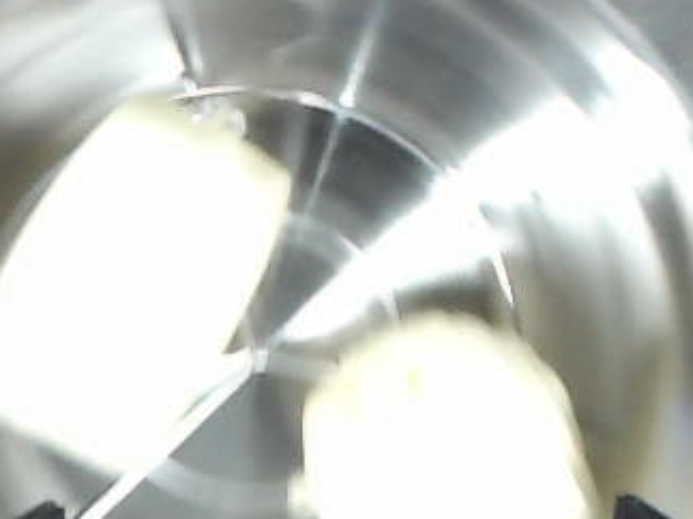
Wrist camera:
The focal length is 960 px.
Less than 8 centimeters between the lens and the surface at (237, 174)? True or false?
False.
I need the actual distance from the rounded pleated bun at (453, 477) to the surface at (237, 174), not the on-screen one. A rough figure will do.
6 centimeters.
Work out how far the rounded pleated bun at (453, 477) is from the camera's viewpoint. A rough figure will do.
16 centimeters.
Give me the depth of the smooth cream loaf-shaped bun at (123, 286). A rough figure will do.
15 centimeters.
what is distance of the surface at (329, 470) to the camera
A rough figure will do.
18 centimeters.
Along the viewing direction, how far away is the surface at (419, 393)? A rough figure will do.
17 centimeters.
